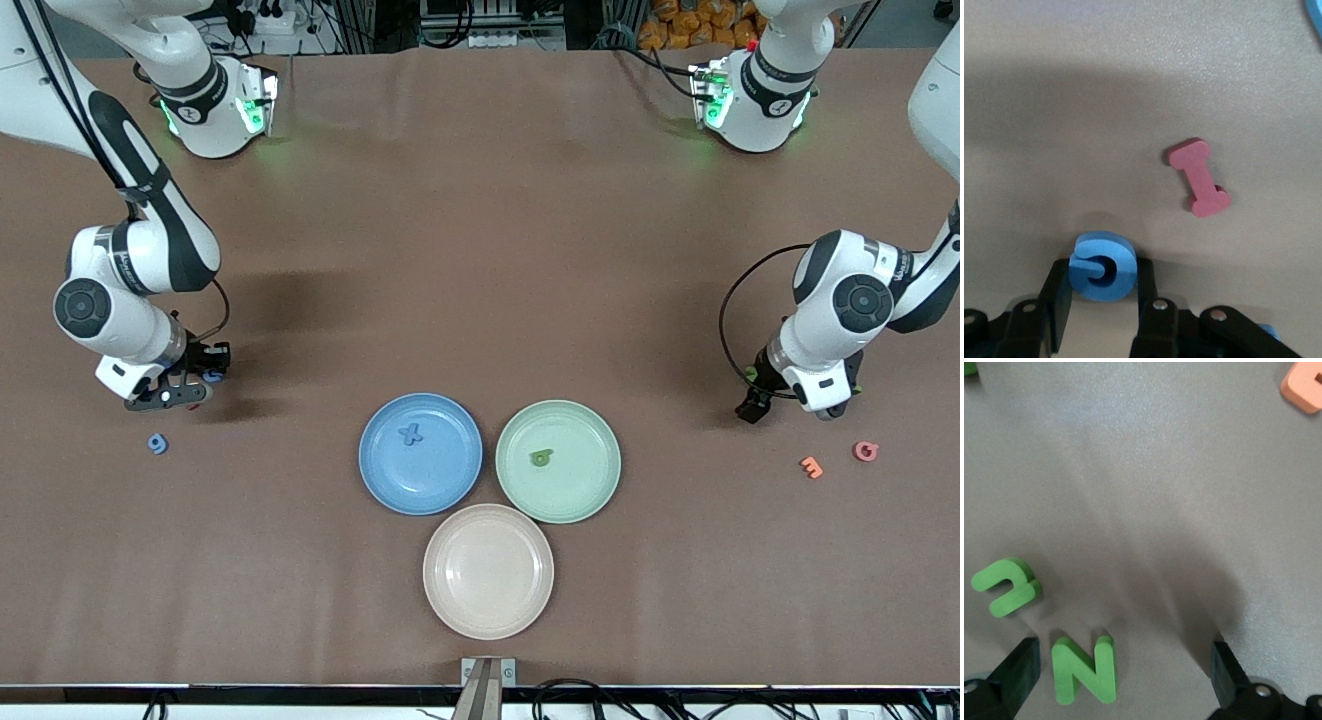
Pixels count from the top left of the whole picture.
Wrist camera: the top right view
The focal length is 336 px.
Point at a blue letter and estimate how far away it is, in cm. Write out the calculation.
Pixel: (1106, 251)
Opposite edges: (1102, 232), (1102, 302)
Apparent size = 302 - 232 = 70 px
Actual size ≈ 3.1 cm
Distance from the camera = focal length · actual size / apparent size = 336 · 3.1 / 70 = 14.9 cm
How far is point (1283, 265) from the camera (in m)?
0.150
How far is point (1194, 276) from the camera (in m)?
0.152
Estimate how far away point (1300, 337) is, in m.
0.159
